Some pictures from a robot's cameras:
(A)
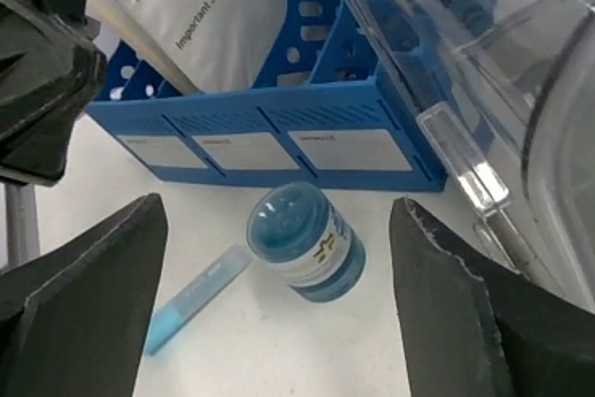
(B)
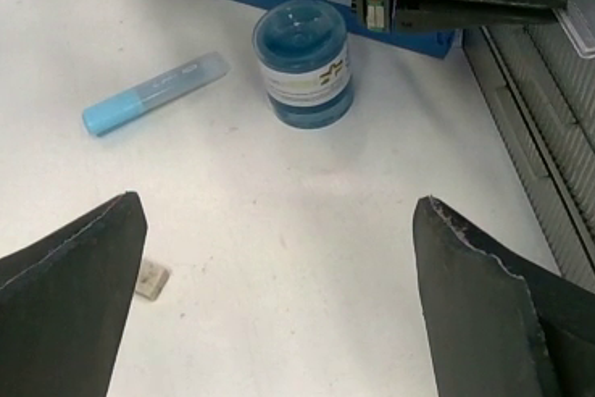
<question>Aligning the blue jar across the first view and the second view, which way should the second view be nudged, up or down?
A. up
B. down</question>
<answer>B.</answer>
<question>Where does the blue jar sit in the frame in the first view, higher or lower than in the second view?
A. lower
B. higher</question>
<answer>A.</answer>
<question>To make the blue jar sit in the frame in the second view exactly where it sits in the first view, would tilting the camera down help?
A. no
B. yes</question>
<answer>A.</answer>
